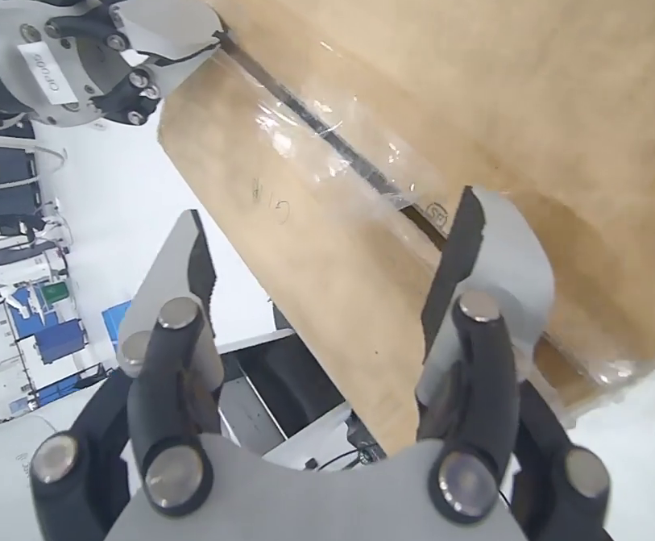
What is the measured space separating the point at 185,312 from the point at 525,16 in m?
0.118

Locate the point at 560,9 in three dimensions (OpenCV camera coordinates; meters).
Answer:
(0.061, -0.067, 0.088)

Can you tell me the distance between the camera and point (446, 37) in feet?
0.370

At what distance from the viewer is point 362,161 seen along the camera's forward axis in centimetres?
15.7

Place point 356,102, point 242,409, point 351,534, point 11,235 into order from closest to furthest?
point 351,534
point 356,102
point 242,409
point 11,235

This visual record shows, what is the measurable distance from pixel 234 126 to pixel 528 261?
0.184 metres

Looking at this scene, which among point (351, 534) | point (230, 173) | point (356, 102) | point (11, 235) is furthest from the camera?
point (11, 235)

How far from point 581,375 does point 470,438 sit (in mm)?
81

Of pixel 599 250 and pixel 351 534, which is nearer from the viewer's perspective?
pixel 351 534

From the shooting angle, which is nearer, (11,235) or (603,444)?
(603,444)

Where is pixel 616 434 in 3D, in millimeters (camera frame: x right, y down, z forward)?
(210, 121, 284)

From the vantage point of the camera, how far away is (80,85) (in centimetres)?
19.8

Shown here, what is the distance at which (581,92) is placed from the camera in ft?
0.304

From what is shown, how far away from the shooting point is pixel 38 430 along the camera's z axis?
16.69 inches

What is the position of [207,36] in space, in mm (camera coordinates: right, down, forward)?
(-64, -121, 185)

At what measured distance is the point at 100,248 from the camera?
11.558 feet

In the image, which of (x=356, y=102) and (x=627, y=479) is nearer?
(x=356, y=102)

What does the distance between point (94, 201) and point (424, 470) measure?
12.515 ft

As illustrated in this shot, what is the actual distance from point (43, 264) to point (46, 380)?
1.467m

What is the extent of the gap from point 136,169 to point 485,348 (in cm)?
276.7

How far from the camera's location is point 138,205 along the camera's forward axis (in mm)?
2582

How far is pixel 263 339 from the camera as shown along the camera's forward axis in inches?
31.89

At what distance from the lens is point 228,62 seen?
20.2cm
